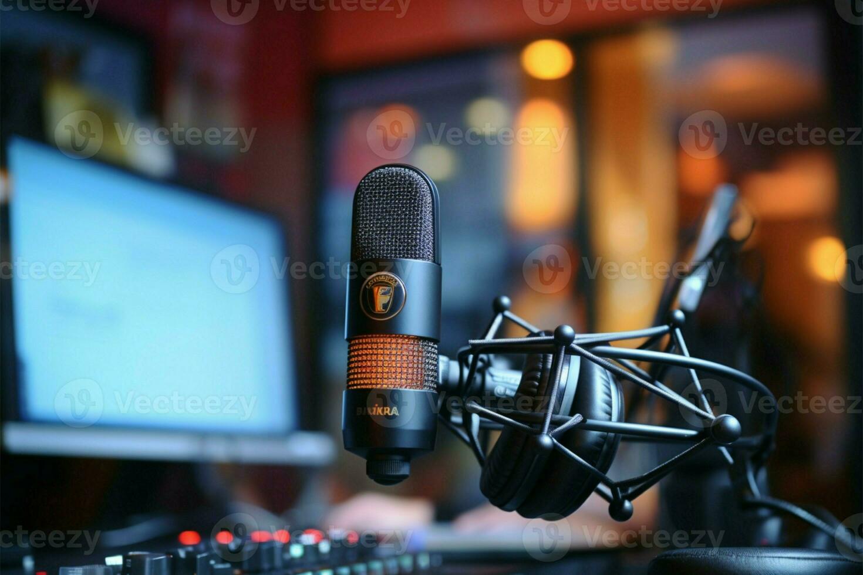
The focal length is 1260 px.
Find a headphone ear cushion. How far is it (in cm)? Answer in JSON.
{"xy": [582, 444], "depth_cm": 75.4}
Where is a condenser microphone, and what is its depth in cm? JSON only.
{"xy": [394, 322], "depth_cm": 77.3}
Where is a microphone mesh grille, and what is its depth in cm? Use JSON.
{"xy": [394, 216], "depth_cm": 79.7}
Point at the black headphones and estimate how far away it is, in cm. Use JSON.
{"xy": [552, 464], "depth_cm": 76.0}
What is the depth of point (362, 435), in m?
0.769
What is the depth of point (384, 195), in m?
0.799
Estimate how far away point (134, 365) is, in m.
1.185
